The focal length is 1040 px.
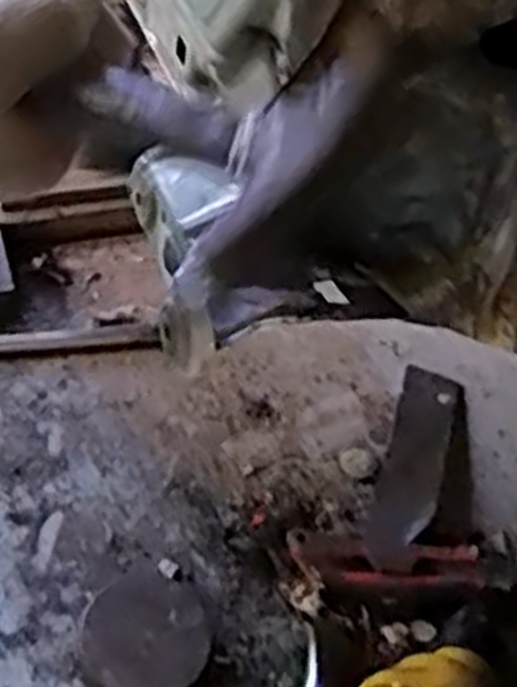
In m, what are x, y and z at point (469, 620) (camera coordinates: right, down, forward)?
(0.133, 0.173, 0.712)

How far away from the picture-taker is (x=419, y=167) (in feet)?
1.319

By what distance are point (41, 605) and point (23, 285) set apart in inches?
11.82

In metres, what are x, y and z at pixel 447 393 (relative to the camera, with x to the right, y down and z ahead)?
(0.153, 0.038, 0.883)

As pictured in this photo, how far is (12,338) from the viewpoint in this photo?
33.87 inches

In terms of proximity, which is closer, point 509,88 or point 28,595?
point 509,88

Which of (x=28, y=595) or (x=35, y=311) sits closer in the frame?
(x=28, y=595)

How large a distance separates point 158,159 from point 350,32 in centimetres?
10.0

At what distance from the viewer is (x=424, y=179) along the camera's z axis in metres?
0.406

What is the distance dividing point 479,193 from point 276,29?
0.104 metres

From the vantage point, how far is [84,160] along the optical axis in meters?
0.942

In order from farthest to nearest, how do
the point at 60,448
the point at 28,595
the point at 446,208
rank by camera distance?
the point at 60,448 → the point at 28,595 → the point at 446,208

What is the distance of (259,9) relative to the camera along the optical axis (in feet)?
1.206

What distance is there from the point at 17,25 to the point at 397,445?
22.71 inches

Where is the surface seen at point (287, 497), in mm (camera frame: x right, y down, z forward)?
(20, 110, 797)

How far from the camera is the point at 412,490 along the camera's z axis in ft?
2.636

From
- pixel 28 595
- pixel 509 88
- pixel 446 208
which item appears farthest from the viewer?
pixel 28 595

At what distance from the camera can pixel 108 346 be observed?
2.863 ft

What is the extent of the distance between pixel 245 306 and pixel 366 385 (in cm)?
46.5

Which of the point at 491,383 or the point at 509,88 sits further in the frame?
the point at 491,383

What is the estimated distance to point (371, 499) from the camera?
31.50 inches

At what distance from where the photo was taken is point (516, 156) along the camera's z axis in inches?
15.24

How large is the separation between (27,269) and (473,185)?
1.912 ft
